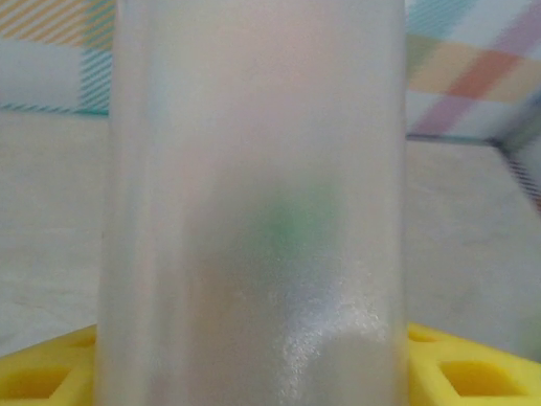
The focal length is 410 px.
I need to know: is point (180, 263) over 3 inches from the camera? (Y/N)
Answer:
N
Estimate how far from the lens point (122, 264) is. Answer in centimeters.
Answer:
6.7 centimeters
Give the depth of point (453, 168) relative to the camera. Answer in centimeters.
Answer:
69.9 centimeters
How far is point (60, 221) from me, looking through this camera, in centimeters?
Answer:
38.0 centimeters
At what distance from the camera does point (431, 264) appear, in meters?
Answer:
0.554 meters
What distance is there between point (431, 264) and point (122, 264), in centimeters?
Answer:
54.5 centimeters
